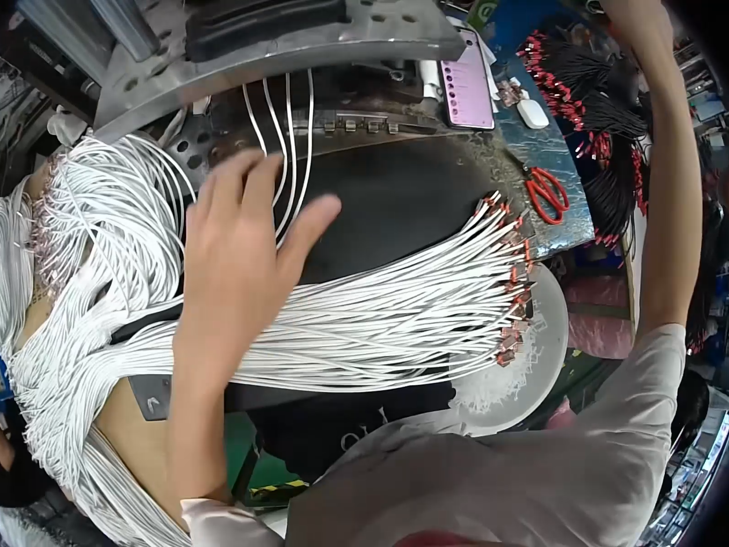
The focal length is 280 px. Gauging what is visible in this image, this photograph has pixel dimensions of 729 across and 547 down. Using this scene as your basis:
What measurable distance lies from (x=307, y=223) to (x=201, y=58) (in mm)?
142

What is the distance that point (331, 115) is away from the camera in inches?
11.05

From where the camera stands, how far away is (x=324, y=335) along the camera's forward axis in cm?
25.8

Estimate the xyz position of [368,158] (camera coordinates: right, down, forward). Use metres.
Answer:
(0.006, -0.134, 0.309)

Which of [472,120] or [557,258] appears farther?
[557,258]

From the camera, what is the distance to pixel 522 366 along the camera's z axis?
0.78 metres

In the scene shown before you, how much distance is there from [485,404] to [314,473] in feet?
1.89

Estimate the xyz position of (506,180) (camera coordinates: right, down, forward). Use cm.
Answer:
(19.2, -12.5, 32.6)

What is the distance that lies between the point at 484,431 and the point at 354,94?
88.3cm

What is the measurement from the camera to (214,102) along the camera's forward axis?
0.857 feet

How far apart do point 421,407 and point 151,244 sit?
525mm

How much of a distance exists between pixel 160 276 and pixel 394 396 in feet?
1.64

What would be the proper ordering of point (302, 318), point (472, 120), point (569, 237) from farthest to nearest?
1. point (569, 237)
2. point (472, 120)
3. point (302, 318)

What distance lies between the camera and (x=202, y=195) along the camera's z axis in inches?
7.04

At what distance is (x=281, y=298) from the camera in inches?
7.32

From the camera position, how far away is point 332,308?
26.8cm

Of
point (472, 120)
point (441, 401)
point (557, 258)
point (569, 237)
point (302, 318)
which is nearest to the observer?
point (302, 318)

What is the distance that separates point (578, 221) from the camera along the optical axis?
0.35m

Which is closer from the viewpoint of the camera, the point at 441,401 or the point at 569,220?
the point at 569,220

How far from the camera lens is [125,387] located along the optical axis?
24.5cm

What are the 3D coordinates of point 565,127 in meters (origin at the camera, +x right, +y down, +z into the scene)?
(0.461, -0.329, 0.445)

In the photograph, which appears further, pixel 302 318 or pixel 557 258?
pixel 557 258

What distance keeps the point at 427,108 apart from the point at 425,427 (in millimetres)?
522
